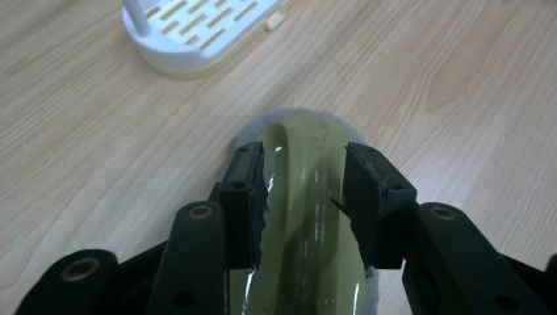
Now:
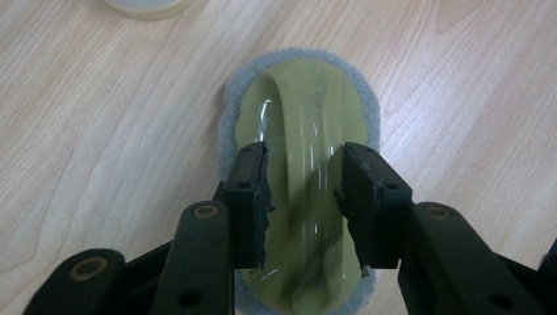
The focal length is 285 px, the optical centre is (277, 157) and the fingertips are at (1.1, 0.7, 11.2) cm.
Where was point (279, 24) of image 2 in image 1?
[289, 92]
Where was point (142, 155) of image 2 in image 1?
[149, 191]
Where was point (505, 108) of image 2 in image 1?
[497, 181]
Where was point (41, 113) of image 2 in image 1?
[69, 144]
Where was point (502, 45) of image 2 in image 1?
[488, 126]
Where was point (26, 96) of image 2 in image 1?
[61, 129]
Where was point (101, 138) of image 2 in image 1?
[116, 171]
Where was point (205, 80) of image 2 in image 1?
[219, 131]
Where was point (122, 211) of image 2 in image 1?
[118, 244]
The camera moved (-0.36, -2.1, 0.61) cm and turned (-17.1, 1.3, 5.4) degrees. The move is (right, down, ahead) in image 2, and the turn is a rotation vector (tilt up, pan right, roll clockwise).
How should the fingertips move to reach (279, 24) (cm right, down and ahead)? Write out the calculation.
Match in image 1: (289, 92)
Lens distortion: small
Without the rotation = (289, 92) rotated by (17.1, -1.3, -5.4) degrees = (272, -8)
Parallax in y = -8 - 24 = -32 px
Pixels from centre = -8 - 157 = -165 px
Depth = (focal length * move down - pixels from centre * move ahead) / parallax = (285 * (-2.1) - (-165) * 0.61) / (-32) = (-598.5 - (-100.65)) / (-32) = -497.85 / (-32) = 15.6 cm
Right of the camera = (x - centre x) * depth / focal length = (279 - 277) * 15.6 / 285 = 0.1 cm
Down from the camera = (y - centre y) * depth / focal length = (24 - 157) * 15.6 / 285 = -7.3 cm
Offset = (right, down, depth) - fingertips = (0.1, -7.3, 15.6) - (1.1, 0.7, 11.2) = (-1.0, -8.0, 4.4) cm
Would closing now pinch that exact spot? no
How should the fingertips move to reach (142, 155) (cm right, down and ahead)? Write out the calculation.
Match in image 1: (149, 191)
Lens distortion: small
Without the rotation = (149, 191) rotated by (17.1, -1.3, -5.4) degrees = (141, 118)
Parallax in y = 118 - 155 = -37 px
Pixels from centre = 118 - 157 = -39 px
Depth = (focal length * move down - pixels from centre * move ahead) / parallax = (285 * (-2.1) - (-39) * 0.61) / (-37) = (-598.5 - (-23.79)) / (-37) = -574.71 / (-37) = 15.5 cm
Right of the camera = (x - centre x) * depth / focal length = (142 - 277) * 15.5 / 285 = -7.3 cm
Down from the camera = (y - centre y) * depth / focal length = (155 - 157) * 15.5 / 285 = -0.1 cm
Offset = (right, down, depth) - fingertips = (-7.3, -0.1, 15.5) - (1.1, 0.7, 11.2) = (-8.4, -0.8, 4.3) cm
Would closing now pinch that exact spot? no
